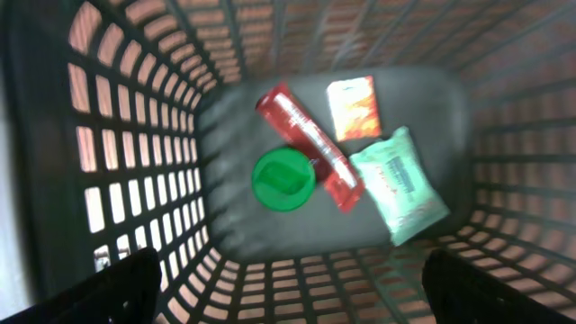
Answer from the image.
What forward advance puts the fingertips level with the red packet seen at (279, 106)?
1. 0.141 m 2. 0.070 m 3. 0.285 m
3
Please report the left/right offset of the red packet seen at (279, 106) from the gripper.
Left: 0.013 m
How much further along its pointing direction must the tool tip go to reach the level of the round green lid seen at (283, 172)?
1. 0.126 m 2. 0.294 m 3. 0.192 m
3
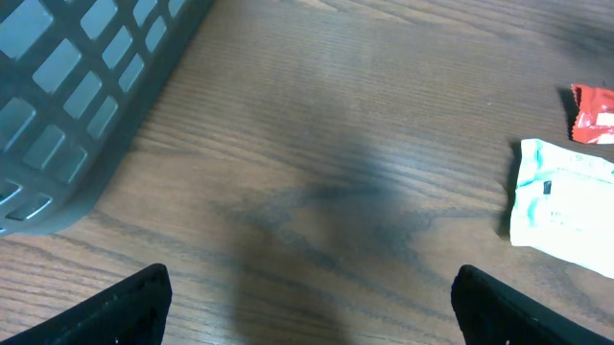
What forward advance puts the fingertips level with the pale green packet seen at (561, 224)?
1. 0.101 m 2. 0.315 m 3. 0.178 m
1
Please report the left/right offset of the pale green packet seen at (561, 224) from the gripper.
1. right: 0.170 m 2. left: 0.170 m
1
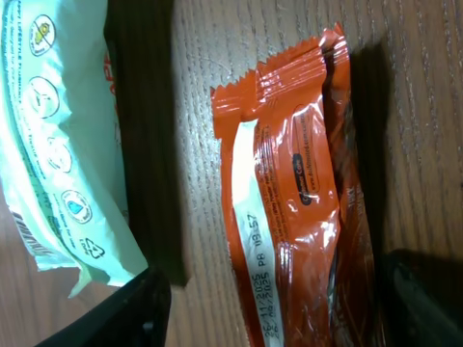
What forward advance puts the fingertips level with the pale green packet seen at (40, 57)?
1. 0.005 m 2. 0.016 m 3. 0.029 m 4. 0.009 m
3
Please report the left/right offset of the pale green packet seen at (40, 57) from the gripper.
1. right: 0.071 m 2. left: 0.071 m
2
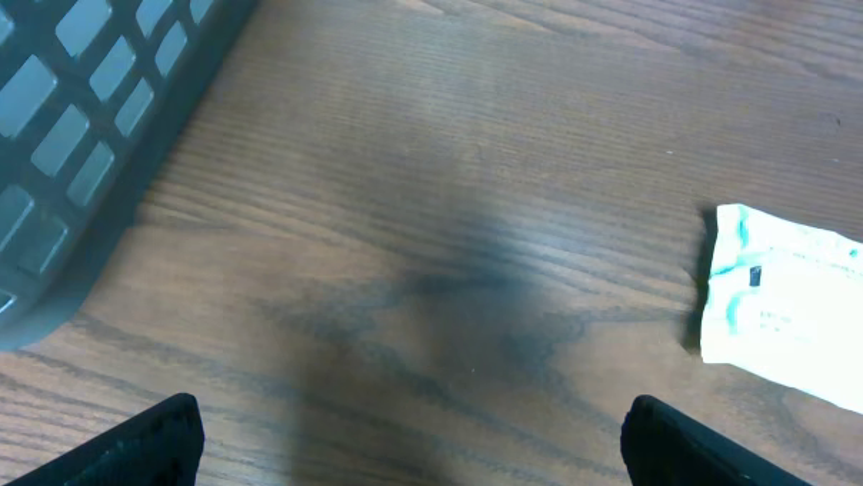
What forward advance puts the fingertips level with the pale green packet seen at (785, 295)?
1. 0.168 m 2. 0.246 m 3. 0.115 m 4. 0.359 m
3
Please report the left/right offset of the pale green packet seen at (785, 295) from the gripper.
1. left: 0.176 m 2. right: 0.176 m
2
